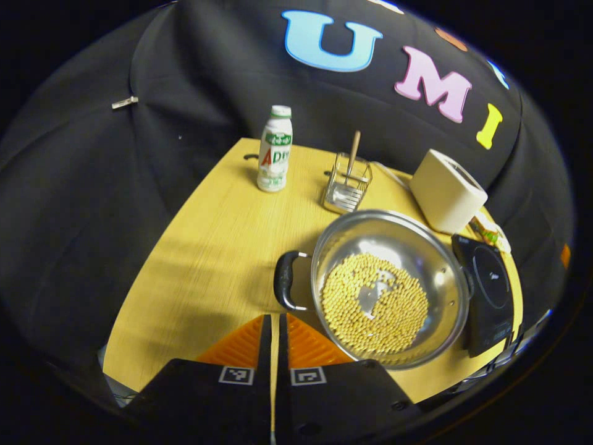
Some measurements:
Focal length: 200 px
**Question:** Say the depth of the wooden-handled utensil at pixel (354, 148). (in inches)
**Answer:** It's about 15.6 inches away.

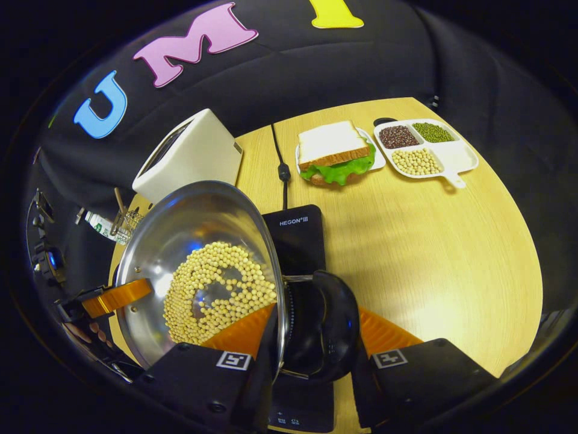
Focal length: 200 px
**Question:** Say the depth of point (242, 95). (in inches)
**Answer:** It's about 19.1 inches away.

